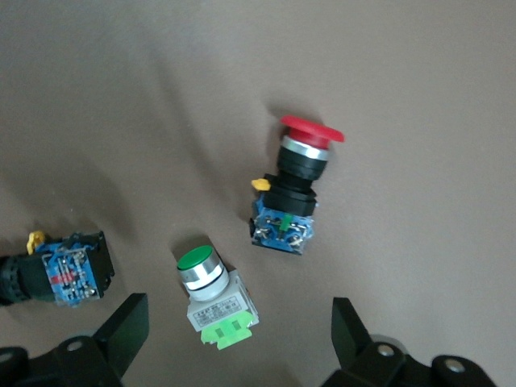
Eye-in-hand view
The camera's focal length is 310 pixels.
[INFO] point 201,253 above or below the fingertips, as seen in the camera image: above
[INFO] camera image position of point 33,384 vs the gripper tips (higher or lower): lower
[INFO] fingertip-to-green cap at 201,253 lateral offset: left 2.6 cm
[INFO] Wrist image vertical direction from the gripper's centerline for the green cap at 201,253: up
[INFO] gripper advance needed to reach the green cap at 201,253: 3.3 cm
